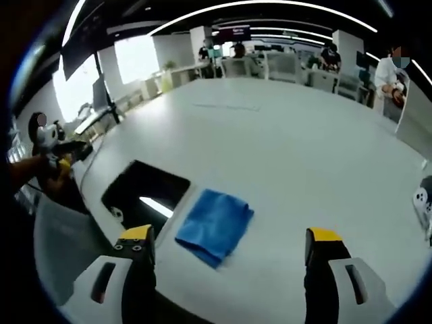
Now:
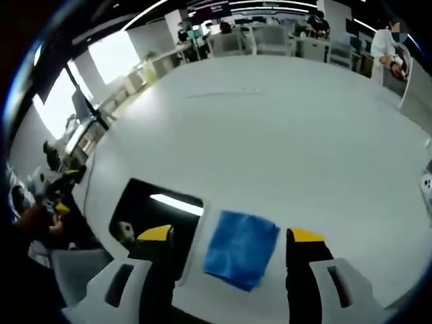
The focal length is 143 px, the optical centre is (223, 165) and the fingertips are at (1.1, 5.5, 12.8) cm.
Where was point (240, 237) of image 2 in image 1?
[215, 212]
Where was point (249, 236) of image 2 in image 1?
[223, 212]
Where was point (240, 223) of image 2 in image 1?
[217, 200]
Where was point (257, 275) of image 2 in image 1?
[224, 248]
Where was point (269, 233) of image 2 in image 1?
[241, 212]
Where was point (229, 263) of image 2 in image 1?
[201, 234]
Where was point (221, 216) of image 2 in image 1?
[203, 193]
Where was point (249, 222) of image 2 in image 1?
[225, 200]
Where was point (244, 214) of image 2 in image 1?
[222, 193]
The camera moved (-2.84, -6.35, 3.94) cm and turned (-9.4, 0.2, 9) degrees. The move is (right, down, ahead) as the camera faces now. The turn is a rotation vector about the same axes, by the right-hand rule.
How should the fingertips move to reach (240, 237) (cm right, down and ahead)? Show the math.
Match in image 1: (215, 212)
Lens distortion: too large to triangulate
Depth ~ 18.2 cm
Right of the camera ~ 2.4 cm
Down from the camera ~ 10.2 cm
From the fingertips = (right, down, depth) - fingertips = (2.4, 10.2, 18.2) - (1.1, 5.5, 12.8) = (1.3, 4.7, 5.4) cm
Between the fingers? no
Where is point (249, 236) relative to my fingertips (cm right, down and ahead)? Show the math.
Match in image 1: (223, 212)
Lens distortion: too large to triangulate
Depth ~ 18.0 cm
Right of the camera ~ 3.6 cm
Down from the camera ~ 10.0 cm
From the fingertips = (right, down, depth) - fingertips = (3.6, 10.0, 18.0) - (1.1, 5.5, 12.8) = (2.5, 4.5, 5.2) cm
Between the fingers? no
